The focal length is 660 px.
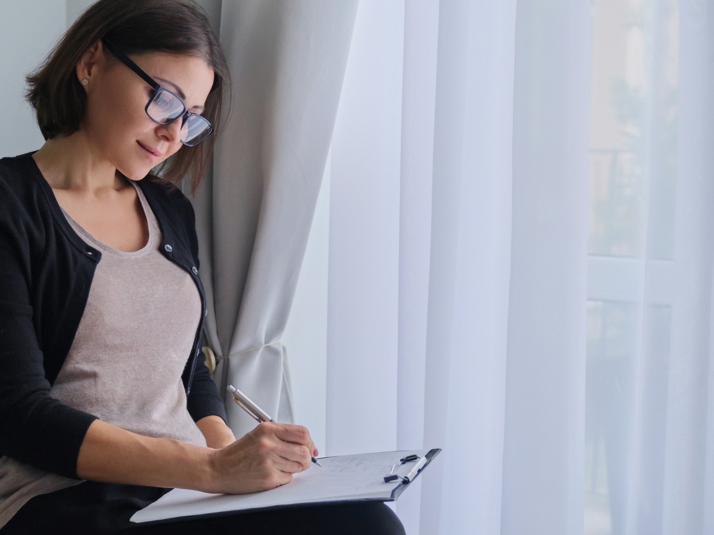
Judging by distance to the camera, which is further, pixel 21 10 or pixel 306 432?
pixel 21 10

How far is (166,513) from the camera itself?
0.77m

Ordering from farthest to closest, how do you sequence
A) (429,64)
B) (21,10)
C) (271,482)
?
(21,10) > (429,64) > (271,482)

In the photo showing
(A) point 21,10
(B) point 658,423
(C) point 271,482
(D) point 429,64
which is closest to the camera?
(C) point 271,482

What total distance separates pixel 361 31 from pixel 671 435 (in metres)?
0.95

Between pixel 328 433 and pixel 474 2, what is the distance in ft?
2.88

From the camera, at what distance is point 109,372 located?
0.97 metres

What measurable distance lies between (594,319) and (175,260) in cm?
70

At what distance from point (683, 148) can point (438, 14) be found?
1.58 feet

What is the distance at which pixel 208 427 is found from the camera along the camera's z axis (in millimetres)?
1163

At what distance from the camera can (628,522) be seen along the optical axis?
1.05m

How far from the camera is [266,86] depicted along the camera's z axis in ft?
4.41

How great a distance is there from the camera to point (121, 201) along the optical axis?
3.77 feet

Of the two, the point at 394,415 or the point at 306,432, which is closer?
the point at 306,432

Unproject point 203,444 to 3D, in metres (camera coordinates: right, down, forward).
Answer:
(-0.26, 0.30, 1.09)

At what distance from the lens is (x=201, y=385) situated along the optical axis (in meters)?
1.23

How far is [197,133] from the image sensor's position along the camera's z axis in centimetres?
113

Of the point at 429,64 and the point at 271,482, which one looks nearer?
the point at 271,482

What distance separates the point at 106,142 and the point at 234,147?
0.36 m

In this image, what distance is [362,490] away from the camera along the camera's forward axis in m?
0.78

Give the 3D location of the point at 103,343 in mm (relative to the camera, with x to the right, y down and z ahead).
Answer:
(-381, 115, 963)

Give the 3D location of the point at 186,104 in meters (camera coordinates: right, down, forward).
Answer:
(-0.29, -0.28, 1.09)

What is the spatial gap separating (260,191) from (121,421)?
1.98ft
